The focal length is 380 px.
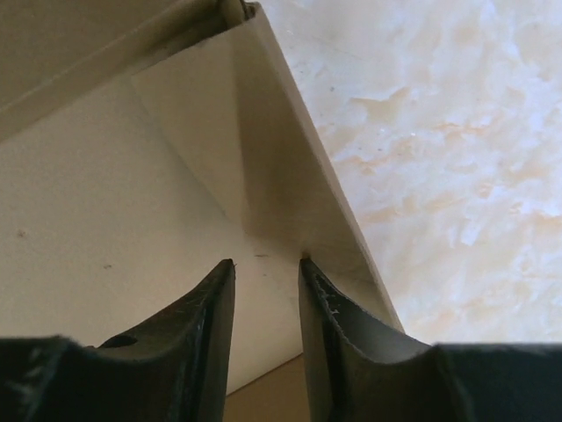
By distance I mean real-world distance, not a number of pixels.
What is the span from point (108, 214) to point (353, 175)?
0.367 feet

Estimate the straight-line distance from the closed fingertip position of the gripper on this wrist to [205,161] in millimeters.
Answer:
48

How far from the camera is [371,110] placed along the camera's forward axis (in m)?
0.170

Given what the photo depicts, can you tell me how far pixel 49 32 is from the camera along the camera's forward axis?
12.6 cm

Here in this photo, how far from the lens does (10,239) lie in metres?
0.154

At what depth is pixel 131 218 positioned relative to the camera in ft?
0.536

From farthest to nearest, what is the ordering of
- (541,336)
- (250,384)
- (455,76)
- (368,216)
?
1. (541,336)
2. (250,384)
3. (368,216)
4. (455,76)

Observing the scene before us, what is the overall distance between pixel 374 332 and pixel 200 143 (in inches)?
3.91

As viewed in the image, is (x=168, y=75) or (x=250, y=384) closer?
(x=168, y=75)

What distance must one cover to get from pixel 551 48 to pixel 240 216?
167 millimetres

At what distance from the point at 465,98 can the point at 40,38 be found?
17.7 centimetres

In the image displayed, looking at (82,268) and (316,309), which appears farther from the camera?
(82,268)

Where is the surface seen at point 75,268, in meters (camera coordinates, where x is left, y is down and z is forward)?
(0.091, 0.026, 0.167)

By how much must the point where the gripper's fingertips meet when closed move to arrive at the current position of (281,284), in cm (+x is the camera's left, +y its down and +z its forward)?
(-0.6, 1.7, 5.0)

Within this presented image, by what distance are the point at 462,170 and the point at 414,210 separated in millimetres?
32

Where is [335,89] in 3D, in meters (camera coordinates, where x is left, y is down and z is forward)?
(-0.023, -0.052, 0.161)

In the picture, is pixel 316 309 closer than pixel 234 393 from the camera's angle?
Yes

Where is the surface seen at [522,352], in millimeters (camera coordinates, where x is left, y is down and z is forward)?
(-21, 12, 33)

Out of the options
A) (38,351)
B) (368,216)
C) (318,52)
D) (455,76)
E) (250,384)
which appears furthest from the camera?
(250,384)

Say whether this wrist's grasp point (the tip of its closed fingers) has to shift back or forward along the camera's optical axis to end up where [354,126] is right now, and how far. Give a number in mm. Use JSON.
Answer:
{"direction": "forward", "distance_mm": 23}

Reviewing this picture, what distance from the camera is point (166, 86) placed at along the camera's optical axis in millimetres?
135

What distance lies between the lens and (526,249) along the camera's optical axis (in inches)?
9.41

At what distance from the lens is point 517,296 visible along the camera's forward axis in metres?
0.259

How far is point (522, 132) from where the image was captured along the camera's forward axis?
19.7 centimetres

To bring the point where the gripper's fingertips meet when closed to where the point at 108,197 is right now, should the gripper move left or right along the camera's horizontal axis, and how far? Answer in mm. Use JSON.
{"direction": "left", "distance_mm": 66}

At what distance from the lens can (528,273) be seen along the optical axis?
0.823 feet
